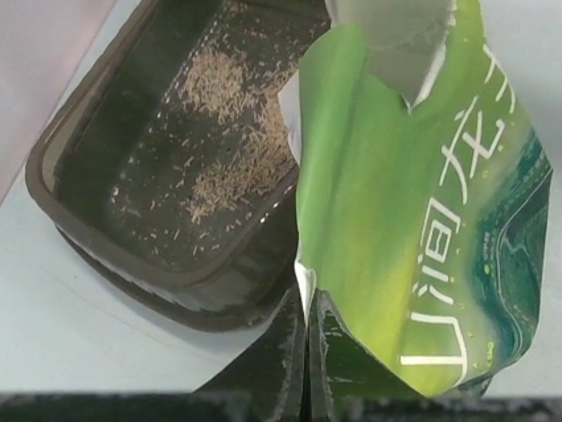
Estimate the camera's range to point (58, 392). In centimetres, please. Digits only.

49.2

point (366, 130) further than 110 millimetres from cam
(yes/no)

Yes.

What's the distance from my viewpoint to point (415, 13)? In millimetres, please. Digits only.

199

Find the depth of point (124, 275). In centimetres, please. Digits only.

38.0

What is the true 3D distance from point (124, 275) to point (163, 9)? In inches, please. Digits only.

9.8

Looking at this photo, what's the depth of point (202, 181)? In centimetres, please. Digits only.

49.8

